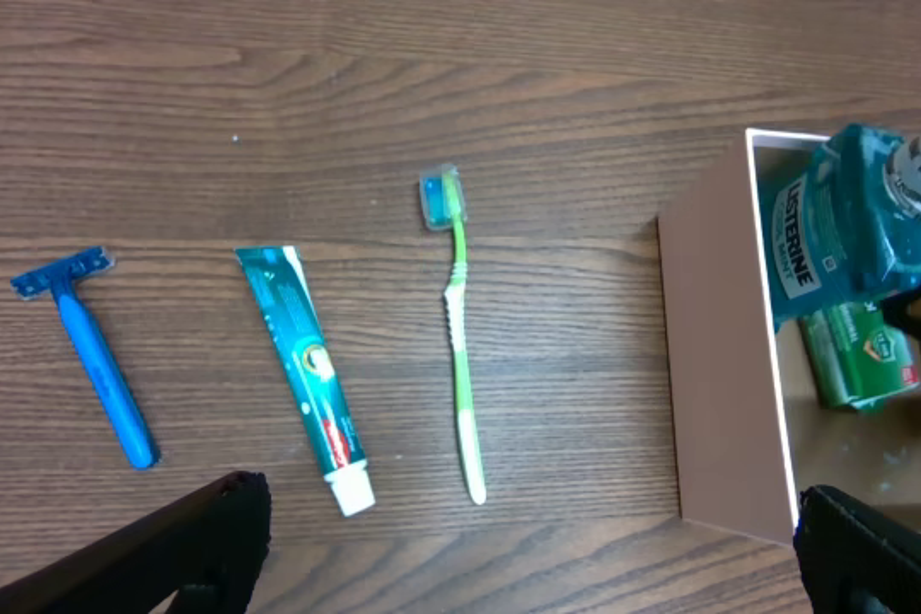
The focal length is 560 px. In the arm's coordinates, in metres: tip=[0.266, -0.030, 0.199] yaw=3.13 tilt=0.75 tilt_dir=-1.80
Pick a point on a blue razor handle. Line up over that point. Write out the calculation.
Blue razor handle: at (106, 376)
Spot straight below the gripper: (449, 474)
Error right in the image ≈ -0.163 m
Error up in the image ≈ 0.043 m
Image right, in the arm's axes = (cos(yaw), sin(yaw)) = (cos(3.13), sin(3.13)) = (-1.000, 0.012)
Image up, in the arm's axes = (-sin(yaw), cos(yaw)) = (-0.012, -1.000)
Move = error right · image right + error up · image up = -0.163 · (-1.000, 0.012) + 0.043 · (-0.012, -1.000) = (0.162, -0.045) m
New position = tip + move = (0.266, -0.030) + (0.162, -0.045) = (0.428, -0.075) m
Distance to move = √(0.162² + (-0.045)²) = 0.168 m
Lined up already (within 0.02 m)? 0.168 ≥ 0.02, so no
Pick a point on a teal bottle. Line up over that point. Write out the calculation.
Teal bottle: at (848, 215)
Spot straight below the gripper: (449, 474)
Error right in the image ≈ 0.150 m
Error up in the image ≈ 0.107 m
Image right, in the arm's axes = (cos(yaw), sin(yaw)) = (cos(3.13), sin(3.13)) = (-1.000, 0.012)
Image up, in the arm's axes = (-sin(yaw), cos(yaw)) = (-0.012, -1.000)
Move = error right · image right + error up · image up = 0.150 · (-1.000, 0.012) + 0.107 · (-0.012, -1.000) = (-0.151, -0.105) m
New position = tip + move = (0.266, -0.030) + (-0.151, -0.105) = (0.115, -0.135) m
Distance to move = √((-0.151)² + (-0.105)²) = 0.184 m
Lined up already (within 0.02 m)? 0.184 ≥ 0.02, so no
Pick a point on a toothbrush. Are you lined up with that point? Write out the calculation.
Toothbrush: at (439, 185)
Spot straight below the gripper: (449, 474)
Error right in the image ≈ -0.015 m
Error up in the image ≈ 0.159 m
Image right, in the arm's axes = (cos(yaw), sin(yaw)) = (cos(3.13), sin(3.13)) = (-1.000, 0.012)
Image up, in the arm's axes = (-sin(yaw), cos(yaw)) = (-0.012, -1.000)
Move = error right · image right + error up · image up = -0.015 · (-1.000, 0.012) + 0.159 · (-0.012, -1.000) = (0.013, -0.159) m
New position = tip + move = (0.266, -0.030) + (0.013, -0.159) = (0.279, -0.189) m
Distance to move = √(0.013² + (-0.159)²) = 0.160 m
Lined up (within 0.02 m)? 0.160 ≥ 0.02, so no
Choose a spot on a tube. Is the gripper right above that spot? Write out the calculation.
Tube: at (268, 263)
Spot straight below the gripper: (449, 474)
Error right in the image ≈ -0.099 m
Error up in the image ≈ 0.104 m
Image right, in the arm's axes = (cos(yaw), sin(yaw)) = (cos(3.13), sin(3.13)) = (-1.000, 0.012)
Image up, in the arm's axes = (-sin(yaw), cos(yaw)) = (-0.012, -1.000)
Move = error right · image right + error up · image up = -0.099 · (-1.000, 0.012) + 0.104 · (-0.012, -1.000) = (0.098, -0.105) m
New position = tip + move = (0.266, -0.030) + (0.098, -0.105) = (0.364, -0.135) m
Distance to move = √(0.098² + (-0.105)²) = 0.144 m
Lined up (within 0.02 m)? 0.144 ≥ 0.02, so no
